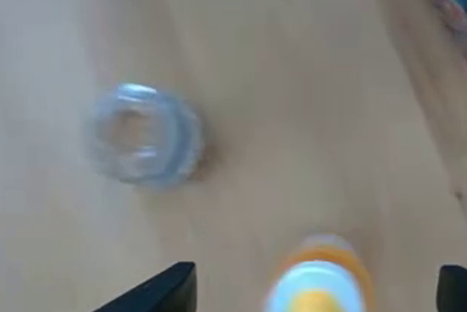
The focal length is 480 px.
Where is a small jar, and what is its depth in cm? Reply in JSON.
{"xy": [143, 128], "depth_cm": 18.2}
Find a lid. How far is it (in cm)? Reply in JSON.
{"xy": [315, 309], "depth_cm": 12.7}
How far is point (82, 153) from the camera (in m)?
0.245
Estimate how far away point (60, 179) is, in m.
0.247
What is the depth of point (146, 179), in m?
0.190
